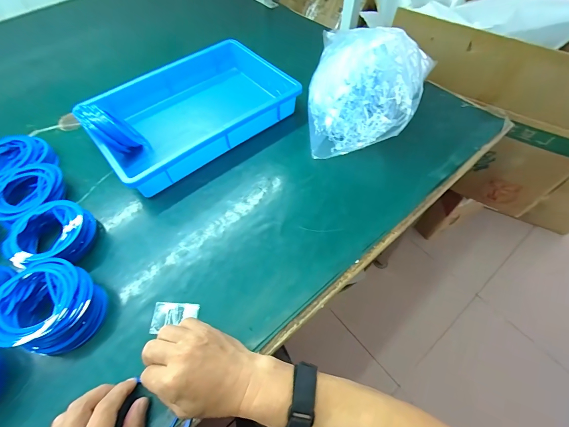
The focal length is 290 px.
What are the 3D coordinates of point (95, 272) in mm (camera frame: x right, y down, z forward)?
(-280, 87, 424)

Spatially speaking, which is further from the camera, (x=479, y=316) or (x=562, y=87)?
(x=479, y=316)

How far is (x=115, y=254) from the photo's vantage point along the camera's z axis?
44.7cm

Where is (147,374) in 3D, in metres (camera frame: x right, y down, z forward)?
(-0.150, 0.176, 0.314)

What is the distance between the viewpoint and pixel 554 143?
74.5 centimetres

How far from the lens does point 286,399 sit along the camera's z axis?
0.973 ft

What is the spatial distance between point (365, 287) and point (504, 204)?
55.2 centimetres

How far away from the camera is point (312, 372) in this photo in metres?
0.321

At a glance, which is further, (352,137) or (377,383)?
(377,383)

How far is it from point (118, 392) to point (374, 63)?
599mm

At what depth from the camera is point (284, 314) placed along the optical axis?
384 millimetres

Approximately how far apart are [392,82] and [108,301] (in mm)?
571

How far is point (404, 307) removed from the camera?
113.1 cm

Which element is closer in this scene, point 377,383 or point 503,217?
point 377,383

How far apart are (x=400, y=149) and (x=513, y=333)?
100.3 cm

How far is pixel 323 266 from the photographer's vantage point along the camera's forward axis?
41.9cm

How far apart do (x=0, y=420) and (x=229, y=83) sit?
26.22 inches

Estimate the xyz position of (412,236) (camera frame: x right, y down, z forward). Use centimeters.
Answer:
(56.4, 10.0, 126.1)

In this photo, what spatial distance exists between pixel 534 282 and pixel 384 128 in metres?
1.171

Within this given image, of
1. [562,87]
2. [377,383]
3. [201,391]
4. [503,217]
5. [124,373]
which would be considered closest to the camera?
[201,391]

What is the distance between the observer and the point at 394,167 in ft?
1.739

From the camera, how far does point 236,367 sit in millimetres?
314

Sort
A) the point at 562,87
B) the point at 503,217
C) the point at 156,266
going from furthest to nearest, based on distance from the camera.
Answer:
1. the point at 503,217
2. the point at 562,87
3. the point at 156,266
